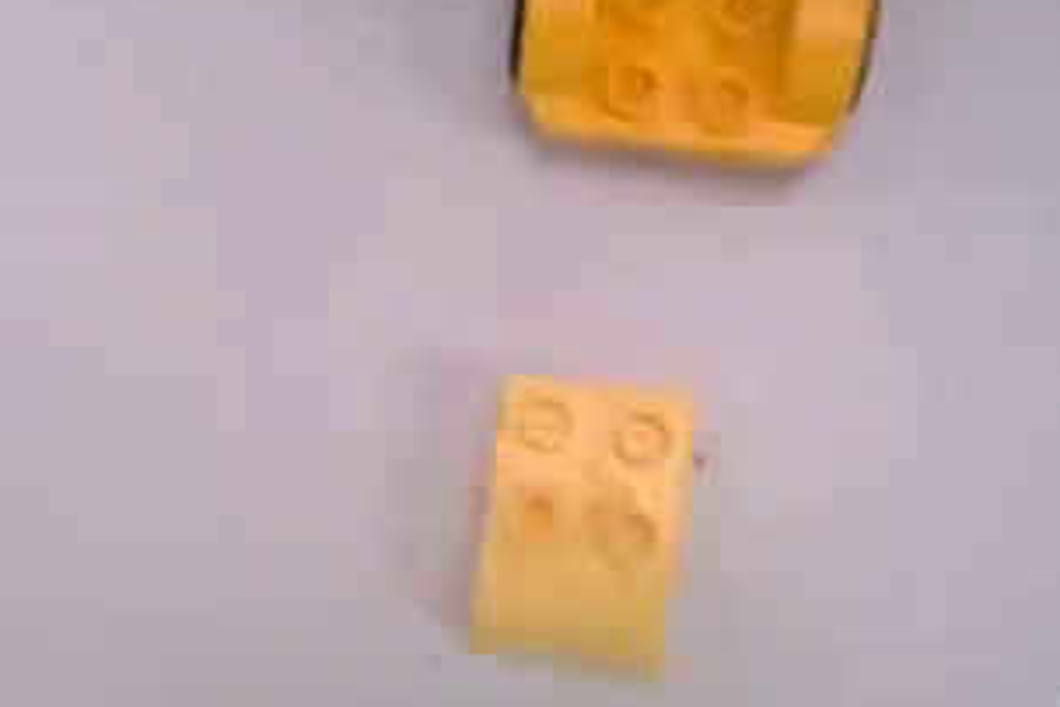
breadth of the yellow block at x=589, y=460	0.03 m
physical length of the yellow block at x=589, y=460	0.04 m
